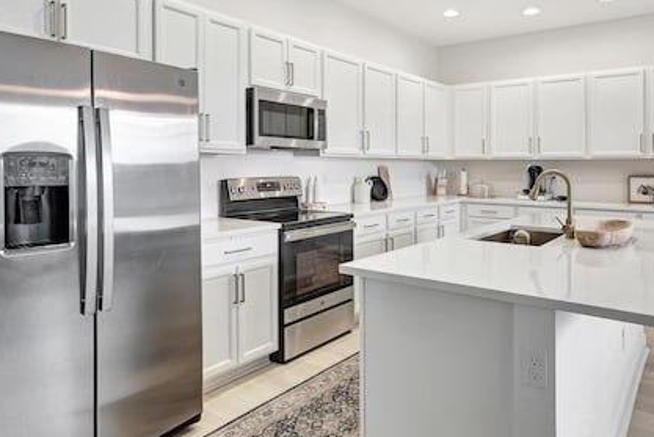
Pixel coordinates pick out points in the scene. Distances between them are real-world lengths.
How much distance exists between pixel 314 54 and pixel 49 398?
9.15ft

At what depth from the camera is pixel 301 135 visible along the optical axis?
3607mm

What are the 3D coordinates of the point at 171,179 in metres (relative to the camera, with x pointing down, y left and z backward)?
(-0.19, 0.71, -2.33)

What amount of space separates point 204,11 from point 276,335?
208 centimetres

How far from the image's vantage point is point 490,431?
59.3 inches

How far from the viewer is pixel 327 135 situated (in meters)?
3.90

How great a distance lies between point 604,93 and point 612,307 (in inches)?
157

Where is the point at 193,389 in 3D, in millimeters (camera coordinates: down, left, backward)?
(827, 636, -2502)

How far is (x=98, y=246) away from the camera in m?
2.08

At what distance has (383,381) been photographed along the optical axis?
5.79ft

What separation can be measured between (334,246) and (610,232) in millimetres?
1931

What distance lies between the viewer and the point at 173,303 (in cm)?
238

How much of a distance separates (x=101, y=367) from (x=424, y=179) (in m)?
4.35

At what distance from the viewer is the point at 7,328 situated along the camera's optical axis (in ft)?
6.15

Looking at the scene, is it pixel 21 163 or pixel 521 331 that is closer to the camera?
pixel 521 331

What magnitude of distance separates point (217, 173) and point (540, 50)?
386 centimetres

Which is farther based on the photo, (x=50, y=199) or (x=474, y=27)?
(x=474, y=27)

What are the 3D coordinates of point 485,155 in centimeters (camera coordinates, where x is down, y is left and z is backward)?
(-72, -181, -523)

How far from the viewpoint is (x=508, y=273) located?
1.61 meters

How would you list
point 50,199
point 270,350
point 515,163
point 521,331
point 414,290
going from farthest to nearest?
point 515,163 → point 270,350 → point 50,199 → point 414,290 → point 521,331

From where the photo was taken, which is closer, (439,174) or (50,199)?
(50,199)

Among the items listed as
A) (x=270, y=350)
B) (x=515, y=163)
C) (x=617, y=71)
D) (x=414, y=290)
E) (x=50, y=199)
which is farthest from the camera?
(x=515, y=163)

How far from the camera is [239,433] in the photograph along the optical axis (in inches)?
96.6
